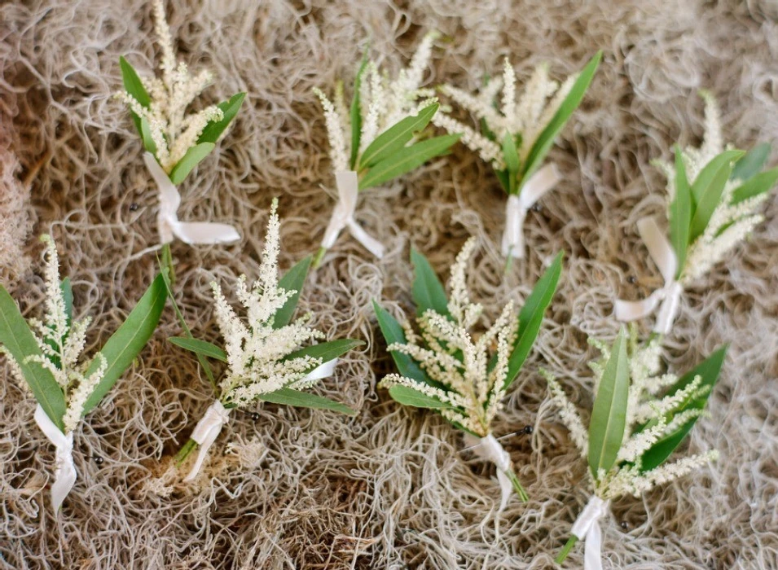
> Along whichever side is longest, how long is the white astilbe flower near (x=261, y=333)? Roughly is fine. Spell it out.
eight centimetres
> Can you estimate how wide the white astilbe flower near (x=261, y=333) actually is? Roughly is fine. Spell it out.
four centimetres
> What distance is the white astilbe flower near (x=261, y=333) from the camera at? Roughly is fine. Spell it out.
forty-three centimetres
